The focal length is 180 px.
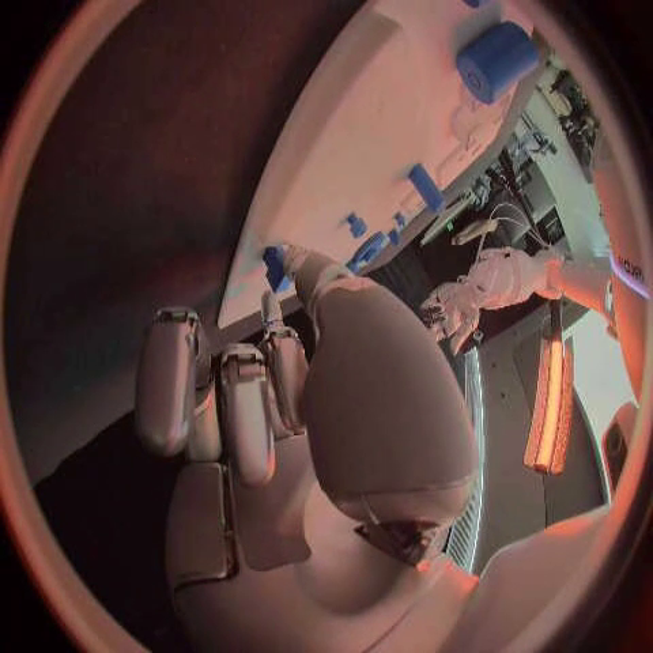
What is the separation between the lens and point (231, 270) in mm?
123

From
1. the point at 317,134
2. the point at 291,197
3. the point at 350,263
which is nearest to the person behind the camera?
the point at 317,134

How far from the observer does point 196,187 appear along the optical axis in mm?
62

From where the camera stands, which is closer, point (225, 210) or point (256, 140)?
point (256, 140)

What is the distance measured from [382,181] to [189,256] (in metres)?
0.14

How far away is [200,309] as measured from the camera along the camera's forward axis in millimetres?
138

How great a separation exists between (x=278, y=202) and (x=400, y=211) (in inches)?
9.63

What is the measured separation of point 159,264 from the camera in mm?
76

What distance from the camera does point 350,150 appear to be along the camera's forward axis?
7.6cm

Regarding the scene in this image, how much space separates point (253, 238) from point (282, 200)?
0.115 ft

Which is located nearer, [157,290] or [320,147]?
[320,147]

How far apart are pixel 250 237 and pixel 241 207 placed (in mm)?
18

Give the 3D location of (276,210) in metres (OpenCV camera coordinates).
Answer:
(-0.023, -0.049, 0.087)

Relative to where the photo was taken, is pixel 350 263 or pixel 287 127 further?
pixel 350 263

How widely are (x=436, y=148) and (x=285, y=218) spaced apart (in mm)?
158

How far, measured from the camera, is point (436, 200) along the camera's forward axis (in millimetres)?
123

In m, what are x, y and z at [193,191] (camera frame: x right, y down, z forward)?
(-0.058, -0.049, 0.063)

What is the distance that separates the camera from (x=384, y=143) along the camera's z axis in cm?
8.3

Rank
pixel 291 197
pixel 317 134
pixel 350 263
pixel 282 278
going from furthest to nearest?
pixel 350 263 → pixel 282 278 → pixel 291 197 → pixel 317 134

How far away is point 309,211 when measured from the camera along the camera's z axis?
10.3cm

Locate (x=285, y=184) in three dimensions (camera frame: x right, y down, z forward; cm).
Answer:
(-1.8, -5.5, 7.8)

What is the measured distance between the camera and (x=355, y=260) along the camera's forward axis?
0.977ft

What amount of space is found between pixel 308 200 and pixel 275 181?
21 millimetres
